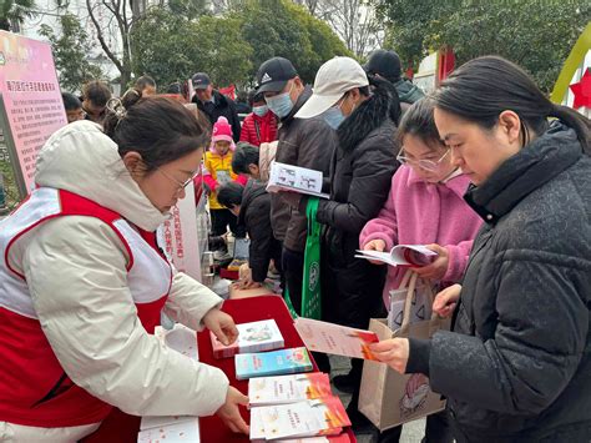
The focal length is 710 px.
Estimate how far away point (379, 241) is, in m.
2.508
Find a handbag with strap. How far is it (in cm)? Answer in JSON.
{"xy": [392, 384], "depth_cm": 223.5}
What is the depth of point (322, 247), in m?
3.079
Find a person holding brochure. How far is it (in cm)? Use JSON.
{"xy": [352, 190], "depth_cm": 274.6}
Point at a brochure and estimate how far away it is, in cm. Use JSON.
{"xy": [402, 255], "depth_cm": 222.8}
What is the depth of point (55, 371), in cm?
176.3
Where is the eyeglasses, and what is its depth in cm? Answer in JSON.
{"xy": [422, 162], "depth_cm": 231.4}
